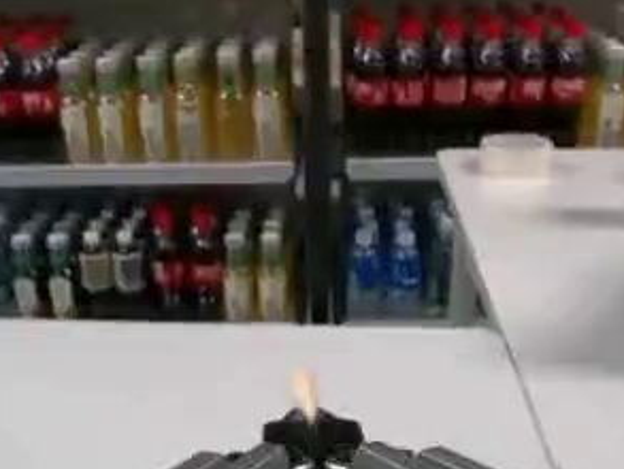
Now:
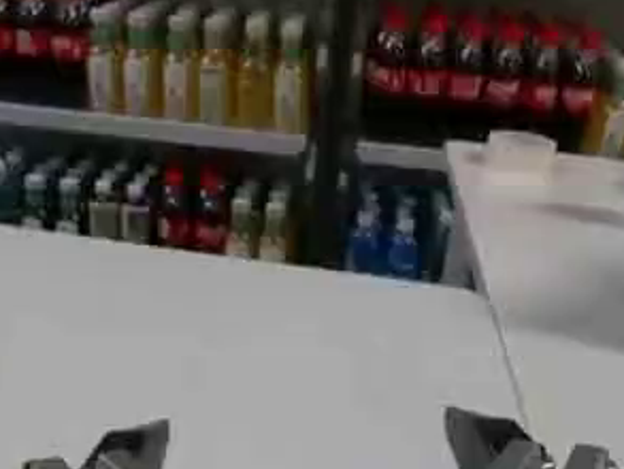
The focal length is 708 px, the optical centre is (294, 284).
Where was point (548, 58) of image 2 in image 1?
[531, 51]
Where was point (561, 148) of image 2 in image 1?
[557, 145]
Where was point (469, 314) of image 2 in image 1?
[484, 360]
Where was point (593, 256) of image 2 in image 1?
[607, 267]
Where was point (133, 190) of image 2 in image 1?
[122, 238]
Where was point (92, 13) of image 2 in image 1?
[59, 64]
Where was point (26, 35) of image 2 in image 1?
out of view
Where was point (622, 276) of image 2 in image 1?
out of view
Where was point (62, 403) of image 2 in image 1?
out of view
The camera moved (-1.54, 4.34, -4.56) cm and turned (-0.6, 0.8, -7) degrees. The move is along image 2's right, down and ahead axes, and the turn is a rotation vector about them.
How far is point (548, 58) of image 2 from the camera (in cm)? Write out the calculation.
Same point in image 1: (531, 51)
Lens distortion: small
Without the rotation = (531, 51) rotated by (0.6, -0.8, 7) degrees = (548, 74)
Disparity in y = 74 - 58 = 16 px
Pixels from centre = 74 - 284 = -210 px
Depth = (focal length * move down - pixels from centre * move ahead) / disparity = (708 * 4.34 - (-210) * (-4.56)) / 16 = (3072.72 - 957.6) / 16 = 2115.12 / 16 = 132.2 cm
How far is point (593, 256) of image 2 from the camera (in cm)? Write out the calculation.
Same point in image 1: (607, 267)
Lens distortion: small
Without the rotation = (607, 267) rotated by (0.6, -0.8, 7) degrees = (595, 297)
Disparity in y = 297 - 256 = 41 px
Pixels from centre = 297 - 284 = 13 px
Depth = (focal length * move down - pixels from centre * move ahead) / disparity = (708 * 4.34 - 13 * (-4.56)) / 41 = (3072.72 - (-59.28)) / 41 = 3132 / 41 = 76.4 cm
